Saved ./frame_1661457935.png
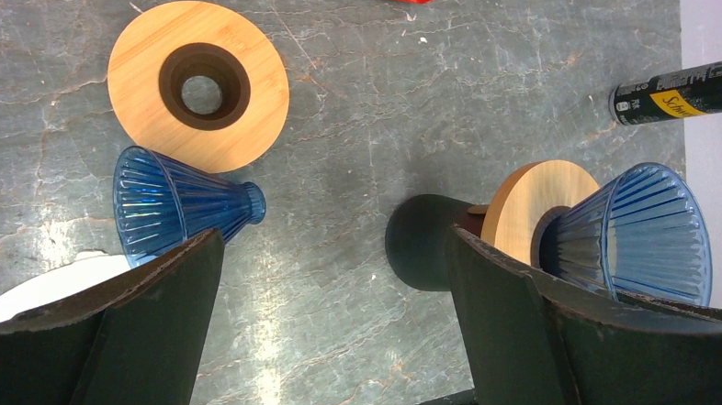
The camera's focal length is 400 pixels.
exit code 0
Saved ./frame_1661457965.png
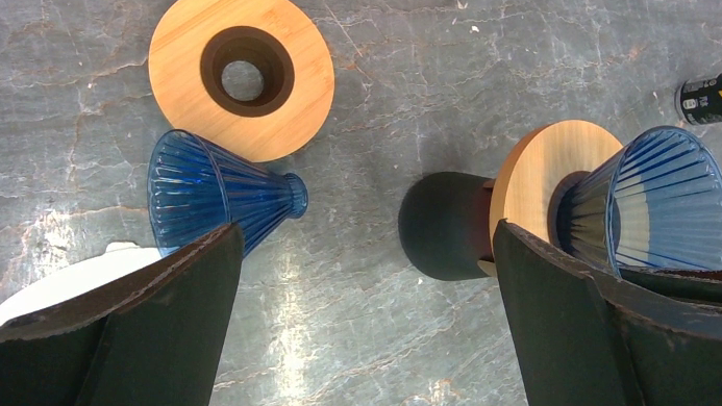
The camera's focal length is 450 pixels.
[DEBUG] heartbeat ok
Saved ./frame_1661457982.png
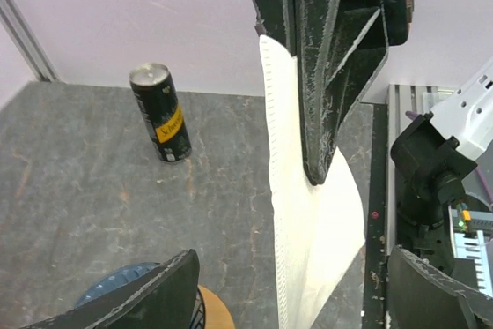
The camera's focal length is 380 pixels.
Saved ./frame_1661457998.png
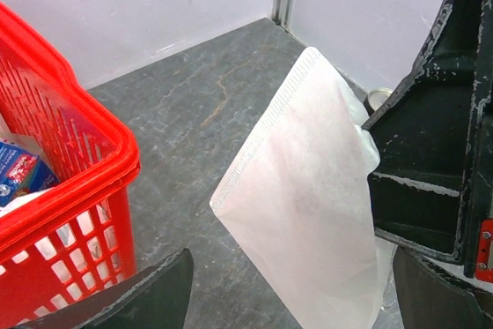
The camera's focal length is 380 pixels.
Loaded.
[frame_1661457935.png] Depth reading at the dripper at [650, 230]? 23.0 cm
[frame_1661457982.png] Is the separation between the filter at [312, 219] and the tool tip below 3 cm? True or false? true
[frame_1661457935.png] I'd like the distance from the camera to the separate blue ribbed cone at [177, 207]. 20.8 cm
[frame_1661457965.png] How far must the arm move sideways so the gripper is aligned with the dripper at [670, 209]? right: 17.2 cm
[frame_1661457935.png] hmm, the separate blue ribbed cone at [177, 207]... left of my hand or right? left
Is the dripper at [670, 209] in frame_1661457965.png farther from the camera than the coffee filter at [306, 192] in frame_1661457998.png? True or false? true
